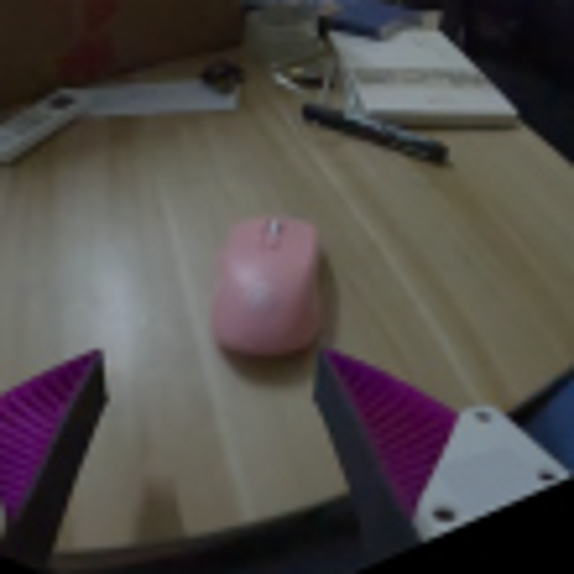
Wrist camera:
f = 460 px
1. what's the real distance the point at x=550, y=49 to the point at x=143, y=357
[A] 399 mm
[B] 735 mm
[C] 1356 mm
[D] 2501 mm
C
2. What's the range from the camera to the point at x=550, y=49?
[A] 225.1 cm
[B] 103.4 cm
B
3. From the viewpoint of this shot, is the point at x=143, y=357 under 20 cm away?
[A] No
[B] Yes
A
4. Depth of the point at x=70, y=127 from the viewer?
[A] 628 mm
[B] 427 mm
B
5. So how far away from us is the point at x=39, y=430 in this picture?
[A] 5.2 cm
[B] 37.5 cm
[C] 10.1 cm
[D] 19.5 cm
C
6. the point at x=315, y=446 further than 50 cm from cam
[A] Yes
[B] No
B
